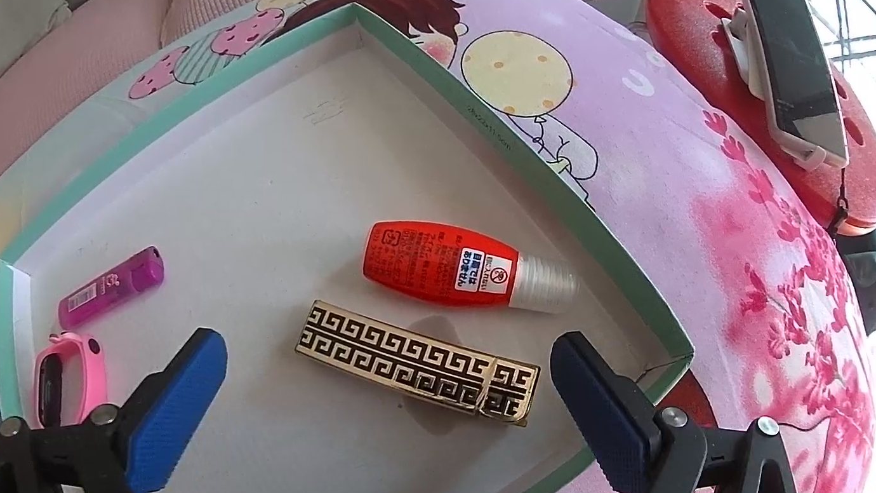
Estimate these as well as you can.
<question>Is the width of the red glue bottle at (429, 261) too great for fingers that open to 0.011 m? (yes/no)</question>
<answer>yes</answer>
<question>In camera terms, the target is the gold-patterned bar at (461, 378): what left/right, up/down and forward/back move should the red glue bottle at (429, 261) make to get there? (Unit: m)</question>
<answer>right by 0.009 m, down by 0.036 m, back by 0.015 m</answer>
